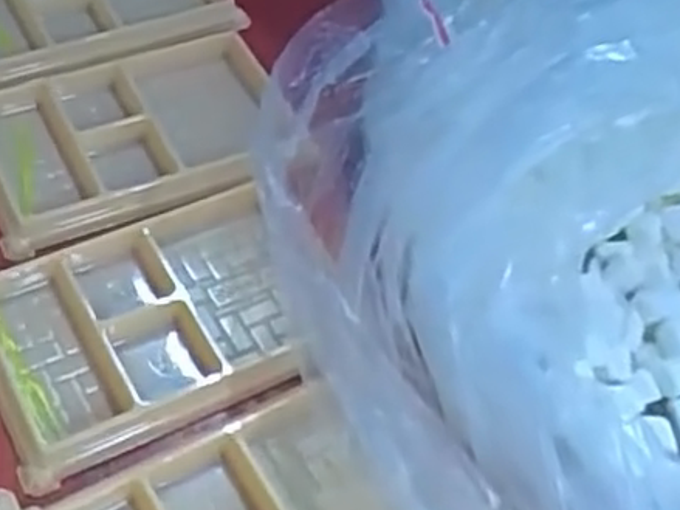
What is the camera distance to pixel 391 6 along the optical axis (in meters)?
0.387

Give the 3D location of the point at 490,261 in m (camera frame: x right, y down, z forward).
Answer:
(0.045, 0.001, 0.332)

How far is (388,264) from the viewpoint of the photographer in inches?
13.28

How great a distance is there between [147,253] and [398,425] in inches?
4.43

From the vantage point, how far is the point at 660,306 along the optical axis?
0.393 m

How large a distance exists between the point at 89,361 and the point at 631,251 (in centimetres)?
21.1

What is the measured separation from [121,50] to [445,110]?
0.484 ft

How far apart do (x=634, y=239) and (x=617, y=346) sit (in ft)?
0.190

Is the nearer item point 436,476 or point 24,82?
point 436,476

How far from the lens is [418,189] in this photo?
1.118 feet

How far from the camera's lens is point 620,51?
326mm

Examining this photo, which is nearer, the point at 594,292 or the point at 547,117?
the point at 547,117

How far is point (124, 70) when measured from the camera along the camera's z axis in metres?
0.402

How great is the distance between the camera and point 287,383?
345 millimetres

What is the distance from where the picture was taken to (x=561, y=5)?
1.176 feet

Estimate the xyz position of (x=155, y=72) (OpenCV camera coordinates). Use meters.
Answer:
(-0.081, -0.081, 0.416)

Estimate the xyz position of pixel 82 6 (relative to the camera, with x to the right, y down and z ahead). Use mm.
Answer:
(-119, -116, 429)

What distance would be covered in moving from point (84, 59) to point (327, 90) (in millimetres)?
112

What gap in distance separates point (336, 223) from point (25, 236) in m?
0.117

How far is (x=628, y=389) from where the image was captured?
36.1cm
